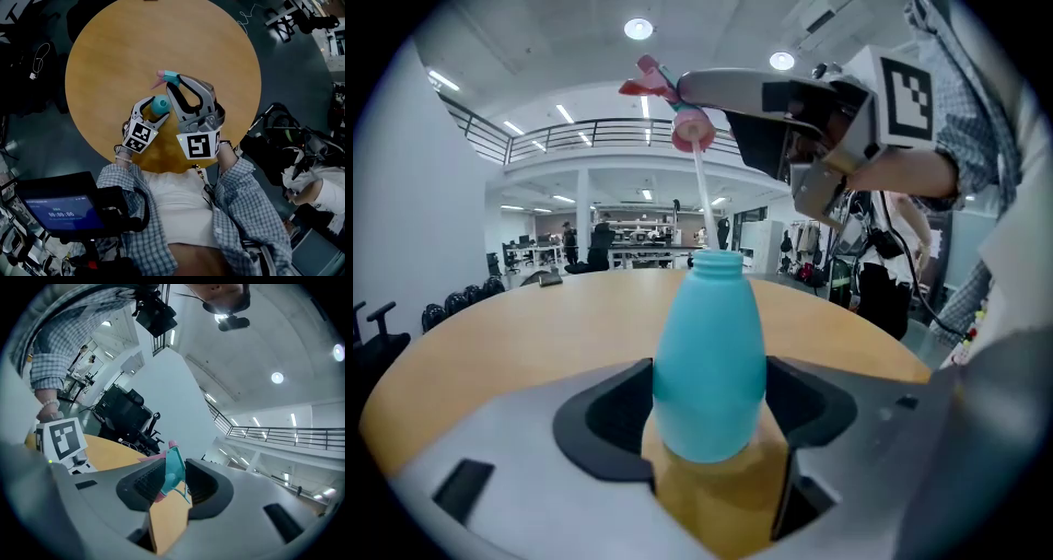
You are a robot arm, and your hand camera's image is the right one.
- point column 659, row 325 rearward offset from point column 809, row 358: 0.08m.
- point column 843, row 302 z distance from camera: 1.20m.
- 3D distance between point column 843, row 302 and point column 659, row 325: 1.59m.
